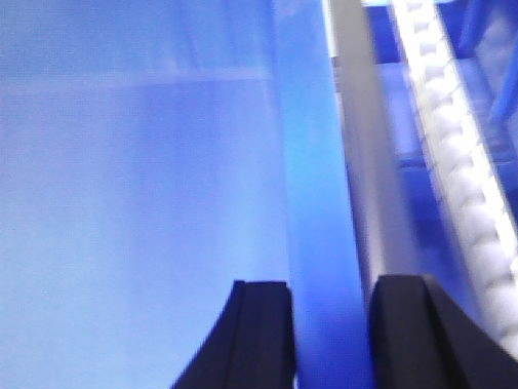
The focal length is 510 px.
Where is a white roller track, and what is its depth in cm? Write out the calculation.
Location: (464, 176)
Opposite edges: (433, 184), (491, 163)
Size in the image = sqrt((491 - 433)**2 + (184 - 163)**2) = 62 px
Physical size ~ 4.7 cm
Distance from the camera = focal length * physical size / size in the image = 510 * 4.7 / 62 = 38.7 cm
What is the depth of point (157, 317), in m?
0.26
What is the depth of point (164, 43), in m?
0.31
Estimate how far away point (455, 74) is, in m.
0.47
